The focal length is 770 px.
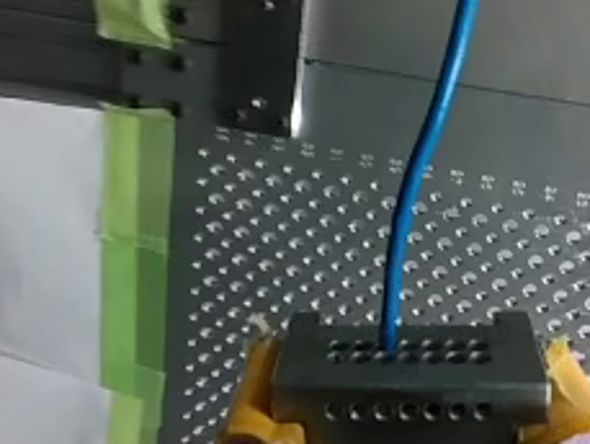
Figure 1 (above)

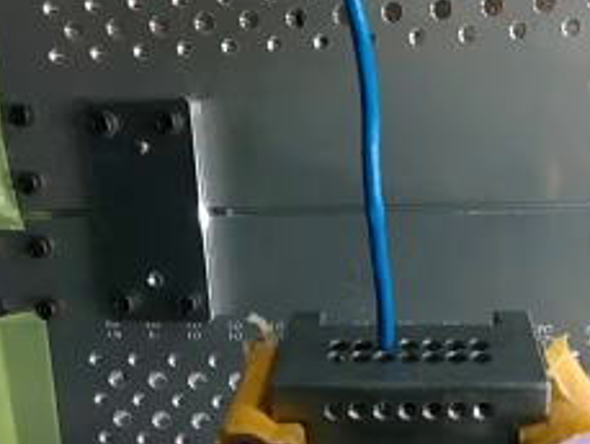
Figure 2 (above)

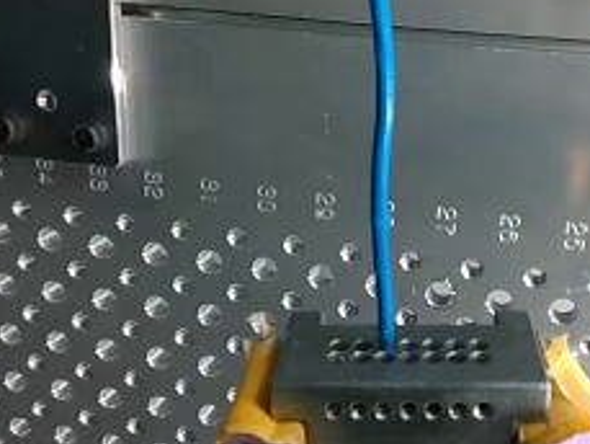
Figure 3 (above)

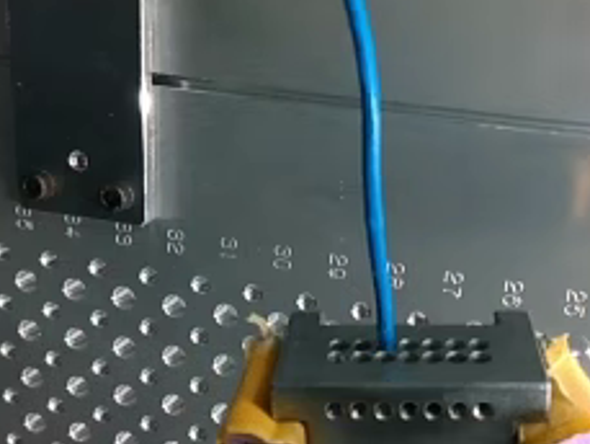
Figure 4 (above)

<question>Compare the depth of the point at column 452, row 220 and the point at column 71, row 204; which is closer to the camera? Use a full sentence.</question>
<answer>Comparing how far the point at column 452, row 220 and the point at column 71, row 204 are from the camera, the nearer is the point at column 452, row 220.</answer>
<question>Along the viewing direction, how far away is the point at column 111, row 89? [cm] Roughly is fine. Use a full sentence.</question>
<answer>From the lens, the point at column 111, row 89 is about 27cm away.</answer>
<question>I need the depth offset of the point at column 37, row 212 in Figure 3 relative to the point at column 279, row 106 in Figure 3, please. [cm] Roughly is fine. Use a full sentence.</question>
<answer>The point at column 37, row 212 in Figure 3 is more remote from the camera than the point at column 279, row 106 in Figure 3 by 4cm.</answer>
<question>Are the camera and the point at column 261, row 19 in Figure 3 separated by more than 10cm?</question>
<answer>Yep.</answer>
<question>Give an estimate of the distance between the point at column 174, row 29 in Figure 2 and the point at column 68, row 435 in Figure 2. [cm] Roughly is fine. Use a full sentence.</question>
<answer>The distance separating the point at column 174, row 29 in Figure 2 and the point at column 68, row 435 in Figure 2 is roughly 20cm.</answer>
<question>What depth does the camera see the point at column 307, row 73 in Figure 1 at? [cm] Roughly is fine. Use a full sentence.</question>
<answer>The point at column 307, row 73 in Figure 1 lies at roughly 50cm from the camera.</answer>
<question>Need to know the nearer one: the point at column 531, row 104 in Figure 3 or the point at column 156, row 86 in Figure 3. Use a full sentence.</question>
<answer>Between the point at column 531, row 104 in Figure 3 and the point at column 156, row 86 in Figure 3, the one closer to the camera is the point at column 531, row 104 in Figure 3.</answer>
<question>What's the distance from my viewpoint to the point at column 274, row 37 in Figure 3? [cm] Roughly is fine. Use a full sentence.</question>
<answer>From the lens, the point at column 274, row 37 in Figure 3 is about 24cm away.</answer>
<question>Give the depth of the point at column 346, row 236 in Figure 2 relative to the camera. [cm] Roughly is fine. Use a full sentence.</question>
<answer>The point at column 346, row 236 in Figure 2 has a depth from the camera of 34cm.</answer>
